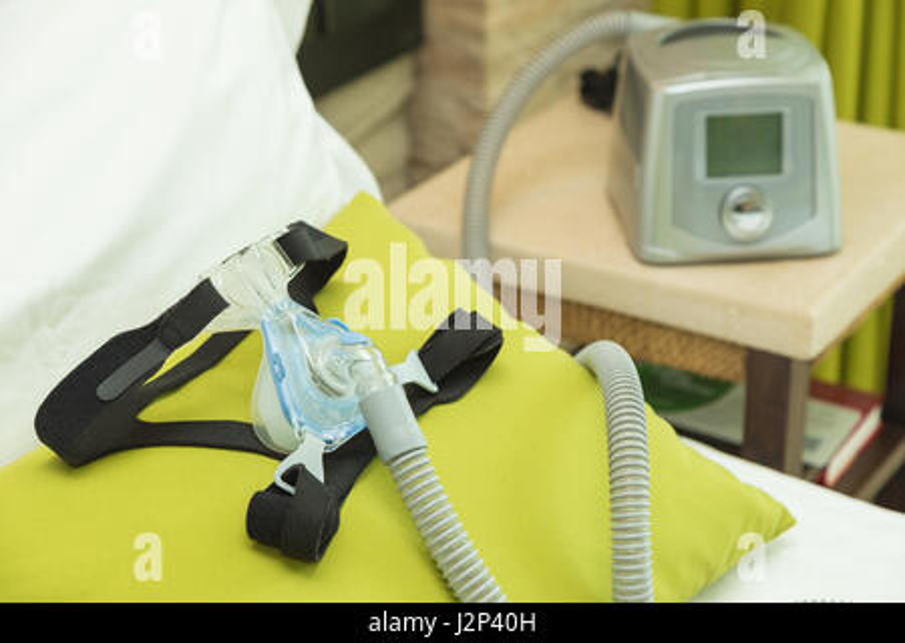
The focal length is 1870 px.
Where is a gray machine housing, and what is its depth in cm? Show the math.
Pixel: (680, 147)
Opposite edges: (670, 27), (771, 256)
Apparent span = sqrt((771 - 670)**2 + (256 - 27)**2) = 250 px
Physical span ~ 21.0 cm
Depth = focal length * physical span / apparent span = 1870 * 21.0 / 250 = 157.1 cm
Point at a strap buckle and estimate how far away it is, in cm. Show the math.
Pixel: (304, 459)
Opposite edges: (280, 487), (320, 441)
Apparent span = sqrt((320 - 280)**2 + (487 - 441)**2) = 61 px
Physical span ~ 3.4 cm
Depth = focal length * physical span / apparent span = 1870 * 3.4 / 61 = 104.2 cm
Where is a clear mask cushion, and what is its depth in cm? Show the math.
Pixel: (312, 374)
Opposite edges: (288, 298), (328, 451)
Apparent span = sqrt((328 - 288)**2 + (451 - 298)**2) = 158 px
Physical span ~ 8.9 cm
Depth = focal length * physical span / apparent span = 1870 * 8.9 / 158 = 105.3 cm
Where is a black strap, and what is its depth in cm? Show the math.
Pixel: (147, 348)
Opposite edges: (55, 449), (344, 244)
Apparent span = sqrt((344 - 55)**2 + (449 - 244)**2) = 354 px
Physical span ~ 20.0 cm
Depth = focal length * physical span / apparent span = 1870 * 20.0 / 354 = 105.6 cm
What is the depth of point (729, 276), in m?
1.57
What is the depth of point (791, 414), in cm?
154.4
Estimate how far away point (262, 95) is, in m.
1.33
